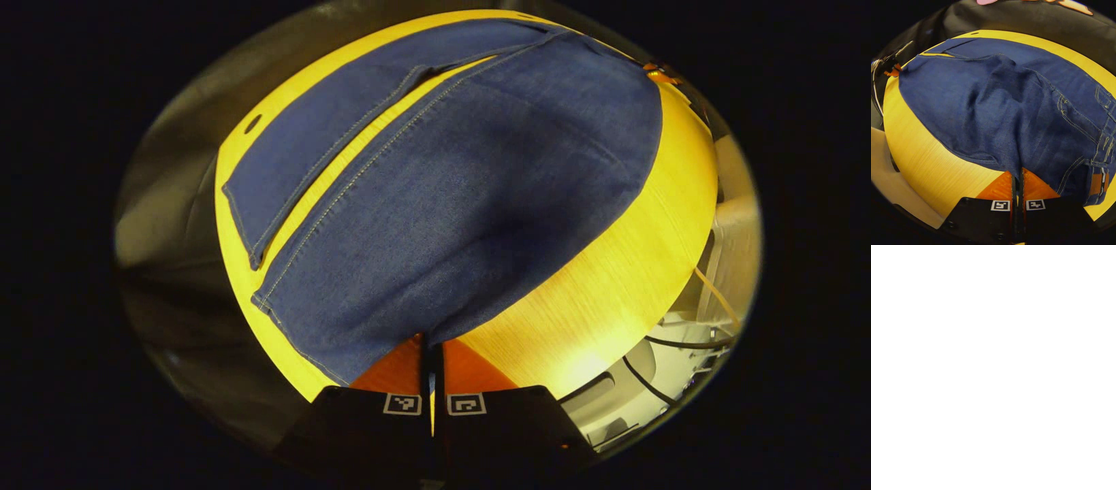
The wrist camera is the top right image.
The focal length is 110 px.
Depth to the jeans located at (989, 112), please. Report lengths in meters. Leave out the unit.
0.179

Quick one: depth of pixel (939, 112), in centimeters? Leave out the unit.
20.1

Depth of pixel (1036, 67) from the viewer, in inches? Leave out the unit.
8.0

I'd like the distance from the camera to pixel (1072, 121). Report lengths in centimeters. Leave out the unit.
14.7

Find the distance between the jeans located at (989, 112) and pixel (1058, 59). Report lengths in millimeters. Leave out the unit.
248

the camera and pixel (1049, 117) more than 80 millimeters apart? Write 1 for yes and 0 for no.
1

